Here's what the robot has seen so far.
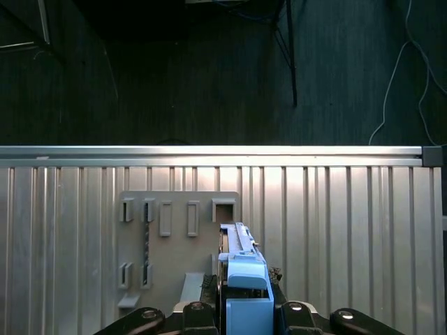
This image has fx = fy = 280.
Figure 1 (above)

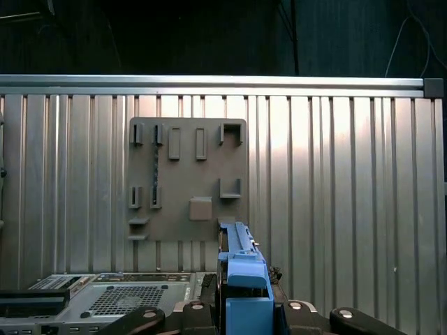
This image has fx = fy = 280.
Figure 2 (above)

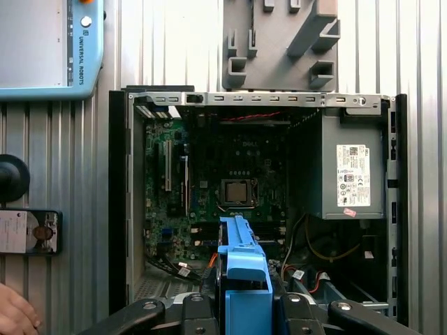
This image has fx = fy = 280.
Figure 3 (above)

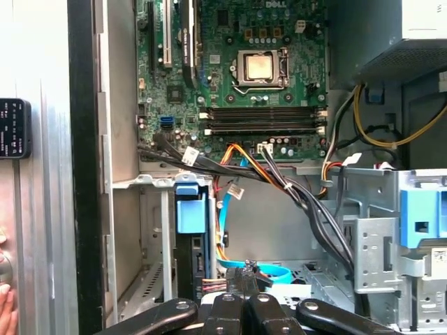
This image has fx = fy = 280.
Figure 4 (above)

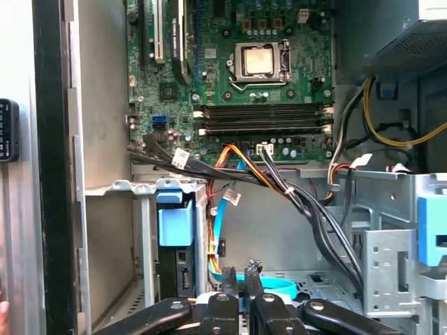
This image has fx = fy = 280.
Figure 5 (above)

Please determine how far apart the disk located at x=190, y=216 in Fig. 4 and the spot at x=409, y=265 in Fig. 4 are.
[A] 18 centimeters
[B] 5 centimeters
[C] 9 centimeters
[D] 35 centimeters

A

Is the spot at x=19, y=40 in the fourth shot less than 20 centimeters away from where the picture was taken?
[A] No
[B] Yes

A

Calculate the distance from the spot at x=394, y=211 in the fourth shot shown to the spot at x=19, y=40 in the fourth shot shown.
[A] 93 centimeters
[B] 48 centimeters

B

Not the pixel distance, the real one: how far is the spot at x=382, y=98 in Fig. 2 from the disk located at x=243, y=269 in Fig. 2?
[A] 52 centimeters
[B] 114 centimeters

A

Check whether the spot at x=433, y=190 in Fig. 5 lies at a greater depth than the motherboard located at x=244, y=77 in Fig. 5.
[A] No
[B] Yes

A

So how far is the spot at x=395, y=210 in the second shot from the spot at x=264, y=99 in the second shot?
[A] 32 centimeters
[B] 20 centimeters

A

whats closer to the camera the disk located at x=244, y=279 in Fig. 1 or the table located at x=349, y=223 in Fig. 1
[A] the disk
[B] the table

A

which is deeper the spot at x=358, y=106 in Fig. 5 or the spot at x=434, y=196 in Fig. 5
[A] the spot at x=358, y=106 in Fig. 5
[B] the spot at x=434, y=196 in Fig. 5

A

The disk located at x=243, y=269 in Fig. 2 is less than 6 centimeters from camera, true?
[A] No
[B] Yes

A

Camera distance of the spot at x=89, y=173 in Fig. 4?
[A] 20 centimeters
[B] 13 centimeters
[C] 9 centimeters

A

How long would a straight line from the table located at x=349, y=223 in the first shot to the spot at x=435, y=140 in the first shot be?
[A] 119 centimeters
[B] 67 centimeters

A

